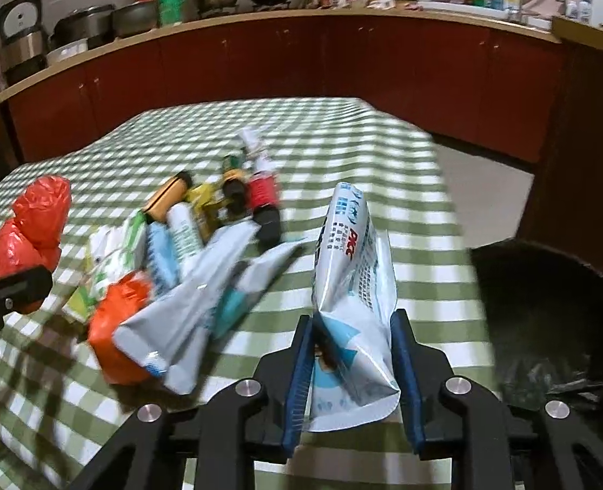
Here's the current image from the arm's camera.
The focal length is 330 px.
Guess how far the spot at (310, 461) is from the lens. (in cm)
11.5
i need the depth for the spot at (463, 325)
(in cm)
15.5
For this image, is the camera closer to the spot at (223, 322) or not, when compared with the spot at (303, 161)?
Yep
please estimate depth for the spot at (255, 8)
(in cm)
171.1
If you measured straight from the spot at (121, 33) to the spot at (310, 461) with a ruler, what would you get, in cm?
161.7
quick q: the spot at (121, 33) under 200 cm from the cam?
Yep
